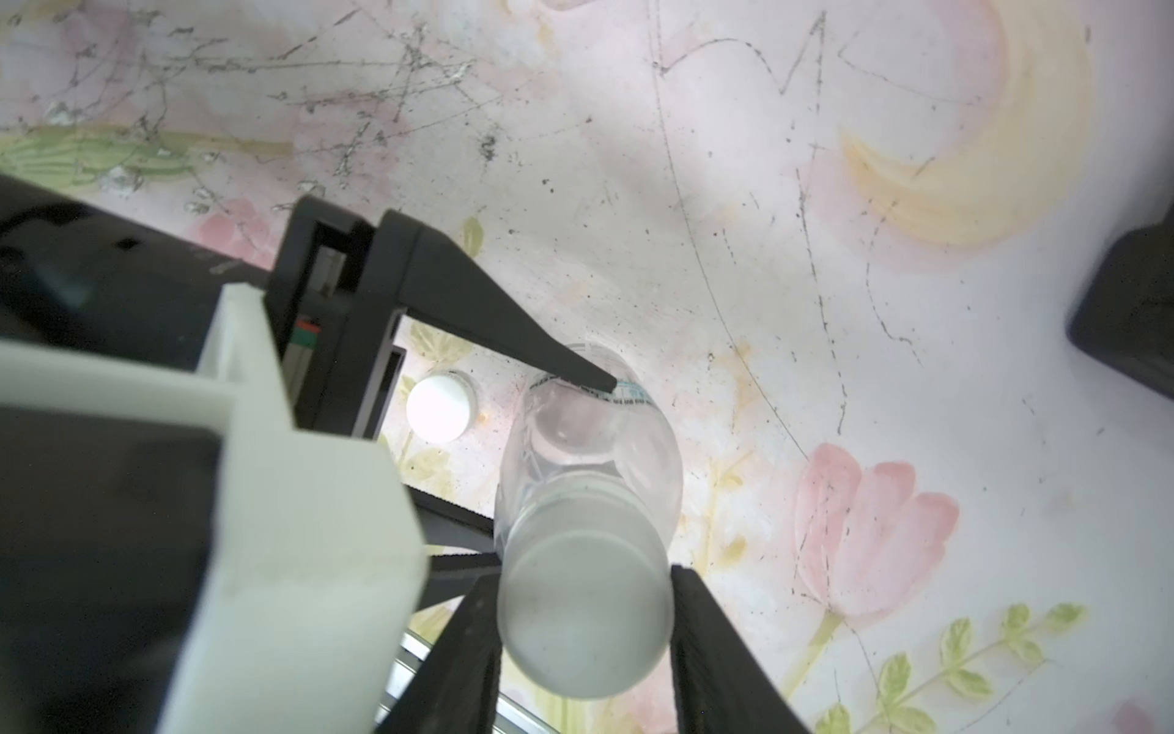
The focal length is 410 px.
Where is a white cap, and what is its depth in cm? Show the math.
Pixel: (442, 401)
Endpoints: (406, 407), (475, 407)
Span in the image = 475 − 406 = 69 px
Actual span ≈ 4.2 cm
Depth = focal length × actual span / span in the image = 410 × 4.2 / 69 = 25.0 cm
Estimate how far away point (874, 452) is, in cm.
25.8
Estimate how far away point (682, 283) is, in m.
0.253
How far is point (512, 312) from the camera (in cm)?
12.2
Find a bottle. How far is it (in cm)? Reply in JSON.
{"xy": [593, 478], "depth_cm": 10.4}
